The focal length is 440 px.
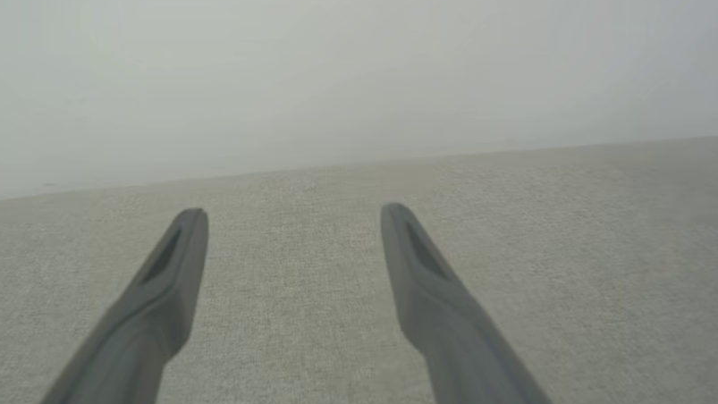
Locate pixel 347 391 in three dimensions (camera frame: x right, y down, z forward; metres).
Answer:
(-0.006, 0.089, 0.209)

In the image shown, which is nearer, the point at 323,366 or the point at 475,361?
the point at 475,361

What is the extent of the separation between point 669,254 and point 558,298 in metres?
0.095

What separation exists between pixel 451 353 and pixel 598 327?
0.690 feet

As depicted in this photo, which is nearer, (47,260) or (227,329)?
(227,329)

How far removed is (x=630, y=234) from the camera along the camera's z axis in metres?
0.315

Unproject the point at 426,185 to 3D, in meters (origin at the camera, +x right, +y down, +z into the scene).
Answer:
(0.057, -0.015, 0.383)

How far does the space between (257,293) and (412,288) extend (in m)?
0.197

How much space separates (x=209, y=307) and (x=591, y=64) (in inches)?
22.74

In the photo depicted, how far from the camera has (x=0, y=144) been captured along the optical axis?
51.5 cm

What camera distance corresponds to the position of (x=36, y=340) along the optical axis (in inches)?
9.02

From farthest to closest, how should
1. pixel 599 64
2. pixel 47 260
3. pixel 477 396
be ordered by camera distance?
pixel 599 64
pixel 47 260
pixel 477 396

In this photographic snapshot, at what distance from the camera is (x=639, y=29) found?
58.2 centimetres

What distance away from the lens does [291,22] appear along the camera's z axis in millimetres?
503

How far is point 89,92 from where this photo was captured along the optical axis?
50.3 centimetres

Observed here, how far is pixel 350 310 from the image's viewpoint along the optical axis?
25.1 centimetres

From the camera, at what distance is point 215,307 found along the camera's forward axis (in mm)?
252

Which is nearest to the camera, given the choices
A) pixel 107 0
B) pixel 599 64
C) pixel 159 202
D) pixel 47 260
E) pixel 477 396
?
pixel 477 396

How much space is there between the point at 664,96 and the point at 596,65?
128 millimetres

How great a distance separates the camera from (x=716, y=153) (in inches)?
17.35

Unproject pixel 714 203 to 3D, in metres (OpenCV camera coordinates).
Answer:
(0.273, 0.001, 0.352)

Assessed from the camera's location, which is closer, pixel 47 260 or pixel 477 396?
pixel 477 396

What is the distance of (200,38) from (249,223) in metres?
0.285
